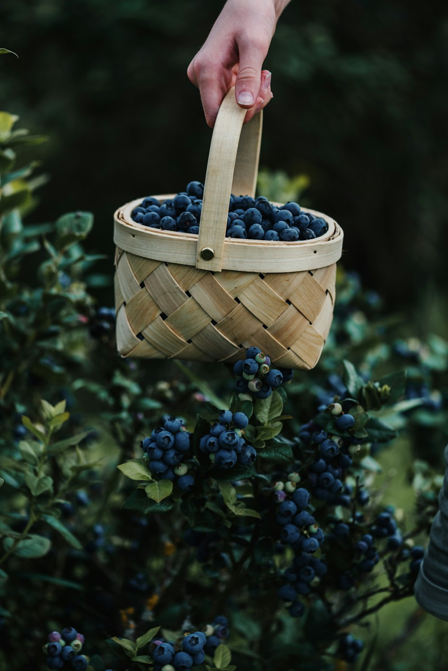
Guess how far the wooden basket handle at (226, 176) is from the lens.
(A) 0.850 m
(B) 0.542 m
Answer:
(A)
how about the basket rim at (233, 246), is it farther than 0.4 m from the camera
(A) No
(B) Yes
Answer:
(B)
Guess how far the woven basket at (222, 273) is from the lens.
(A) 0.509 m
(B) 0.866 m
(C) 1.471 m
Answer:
(B)
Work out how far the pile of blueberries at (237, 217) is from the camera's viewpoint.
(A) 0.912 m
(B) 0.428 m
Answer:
(A)
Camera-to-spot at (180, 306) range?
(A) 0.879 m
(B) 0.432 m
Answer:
(A)
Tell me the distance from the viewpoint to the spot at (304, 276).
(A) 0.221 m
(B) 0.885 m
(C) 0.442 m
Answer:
(B)
